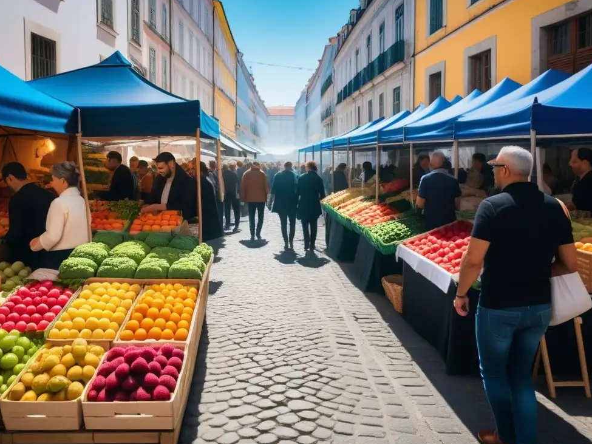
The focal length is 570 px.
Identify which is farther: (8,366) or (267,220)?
(267,220)

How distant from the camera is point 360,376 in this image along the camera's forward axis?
17.6 feet

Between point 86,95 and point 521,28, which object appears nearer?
point 86,95

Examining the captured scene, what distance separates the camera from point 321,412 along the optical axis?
14.9 ft

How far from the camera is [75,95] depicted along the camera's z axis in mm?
7325

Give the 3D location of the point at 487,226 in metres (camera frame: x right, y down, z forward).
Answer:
(1.17, 0.03, 3.53)

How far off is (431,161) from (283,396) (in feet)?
14.1

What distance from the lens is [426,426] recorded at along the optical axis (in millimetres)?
4314

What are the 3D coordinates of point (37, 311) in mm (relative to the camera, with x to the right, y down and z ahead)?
(-2249, 778, 5015)

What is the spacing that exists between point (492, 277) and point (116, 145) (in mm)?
11721

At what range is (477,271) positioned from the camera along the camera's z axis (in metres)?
3.62

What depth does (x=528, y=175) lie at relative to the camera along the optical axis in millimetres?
3665

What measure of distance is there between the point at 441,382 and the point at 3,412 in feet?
11.6

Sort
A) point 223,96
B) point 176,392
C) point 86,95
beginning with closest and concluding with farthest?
1. point 176,392
2. point 86,95
3. point 223,96

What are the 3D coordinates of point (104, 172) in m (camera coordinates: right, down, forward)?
(-3.76, -0.98, 11.31)

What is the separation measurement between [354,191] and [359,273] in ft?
13.9

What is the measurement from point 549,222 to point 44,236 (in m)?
4.70

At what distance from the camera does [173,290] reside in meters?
5.75

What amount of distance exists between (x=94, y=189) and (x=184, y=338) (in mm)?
6771

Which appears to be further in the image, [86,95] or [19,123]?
[86,95]

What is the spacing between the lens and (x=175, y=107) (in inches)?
274

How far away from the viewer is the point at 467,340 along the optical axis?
5296mm

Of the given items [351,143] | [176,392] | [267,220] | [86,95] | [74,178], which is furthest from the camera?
[267,220]
